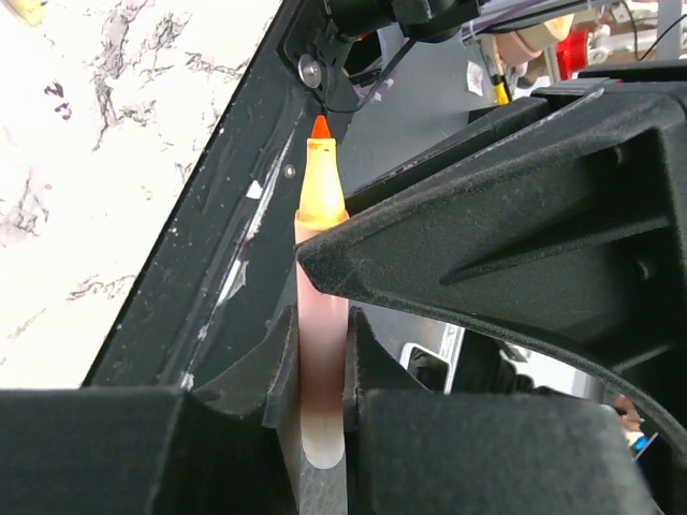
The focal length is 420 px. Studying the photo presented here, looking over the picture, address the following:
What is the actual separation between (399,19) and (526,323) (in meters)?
0.326

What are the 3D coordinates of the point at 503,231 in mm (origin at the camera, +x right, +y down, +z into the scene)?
(37, -7, 98)

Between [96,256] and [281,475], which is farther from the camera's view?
[96,256]

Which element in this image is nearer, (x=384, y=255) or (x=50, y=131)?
(x=384, y=255)

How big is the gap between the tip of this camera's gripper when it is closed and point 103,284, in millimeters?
184

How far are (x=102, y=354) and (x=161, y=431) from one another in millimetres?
272

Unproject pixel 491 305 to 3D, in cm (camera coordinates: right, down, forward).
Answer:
(3.7, 1.1, 10.7)

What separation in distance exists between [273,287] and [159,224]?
0.390 ft

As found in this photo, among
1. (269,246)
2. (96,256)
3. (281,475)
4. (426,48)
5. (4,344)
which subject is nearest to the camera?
(281,475)

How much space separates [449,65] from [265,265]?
48.1 cm

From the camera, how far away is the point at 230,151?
33.3 centimetres

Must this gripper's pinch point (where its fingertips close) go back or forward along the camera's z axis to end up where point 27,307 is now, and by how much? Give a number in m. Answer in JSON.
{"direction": "forward", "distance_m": 0.080}

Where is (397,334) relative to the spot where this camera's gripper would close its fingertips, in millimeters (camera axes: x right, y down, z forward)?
(75, 78, 422)

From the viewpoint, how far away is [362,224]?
9.9 cm

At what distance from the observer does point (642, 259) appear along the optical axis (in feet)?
0.319

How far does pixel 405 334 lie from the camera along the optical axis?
0.589 meters

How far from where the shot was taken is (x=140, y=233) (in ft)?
0.912

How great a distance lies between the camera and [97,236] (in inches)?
10.08

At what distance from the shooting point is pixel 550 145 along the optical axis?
3.32 inches

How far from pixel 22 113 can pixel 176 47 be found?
112 mm

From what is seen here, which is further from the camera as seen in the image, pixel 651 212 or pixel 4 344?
pixel 4 344

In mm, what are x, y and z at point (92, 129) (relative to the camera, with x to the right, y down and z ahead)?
(-153, -81, 251)

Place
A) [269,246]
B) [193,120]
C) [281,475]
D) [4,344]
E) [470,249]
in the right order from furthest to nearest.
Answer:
[269,246] → [193,120] → [4,344] → [470,249] → [281,475]

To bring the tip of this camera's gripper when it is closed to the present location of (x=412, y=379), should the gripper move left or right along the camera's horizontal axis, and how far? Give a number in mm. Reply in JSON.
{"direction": "right", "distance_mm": 20}

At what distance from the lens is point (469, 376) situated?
0.867m

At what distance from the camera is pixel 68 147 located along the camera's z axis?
9.47 inches

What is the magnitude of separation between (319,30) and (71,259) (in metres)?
0.300
